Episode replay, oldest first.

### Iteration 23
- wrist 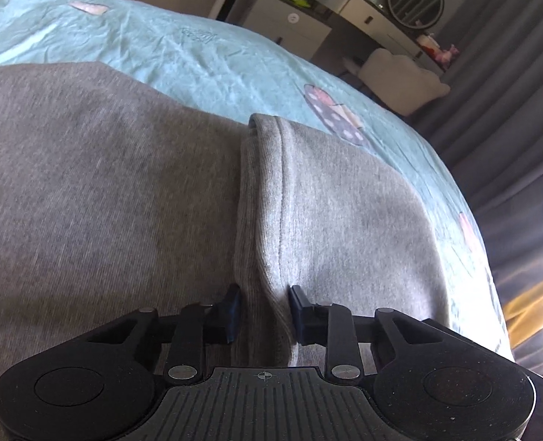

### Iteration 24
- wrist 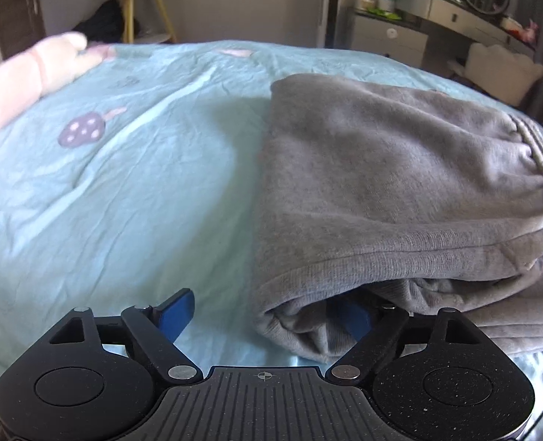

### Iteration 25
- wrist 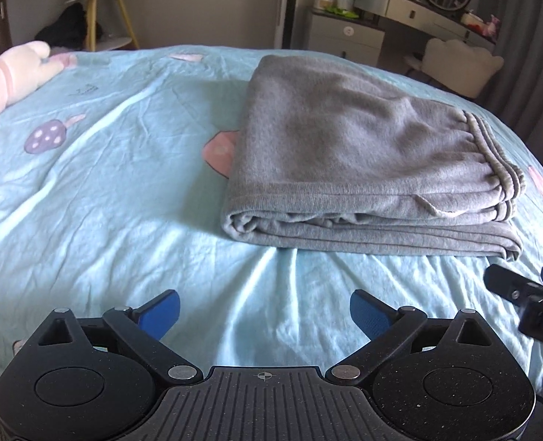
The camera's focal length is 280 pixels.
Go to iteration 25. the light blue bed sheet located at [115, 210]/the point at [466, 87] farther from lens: The point at [466, 87].
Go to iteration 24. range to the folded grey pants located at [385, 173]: 17 centimetres.
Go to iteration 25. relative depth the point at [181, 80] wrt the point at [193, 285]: 21 centimetres.
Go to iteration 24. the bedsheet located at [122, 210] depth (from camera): 21 centimetres.
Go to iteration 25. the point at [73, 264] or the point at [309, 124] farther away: The point at [309, 124].
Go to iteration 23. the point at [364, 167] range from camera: 22 centimetres.
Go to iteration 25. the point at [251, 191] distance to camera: 20 centimetres.
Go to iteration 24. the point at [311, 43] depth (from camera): 149 centimetres.
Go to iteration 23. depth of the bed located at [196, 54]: 30 centimetres.
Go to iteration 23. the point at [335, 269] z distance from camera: 17 centimetres.
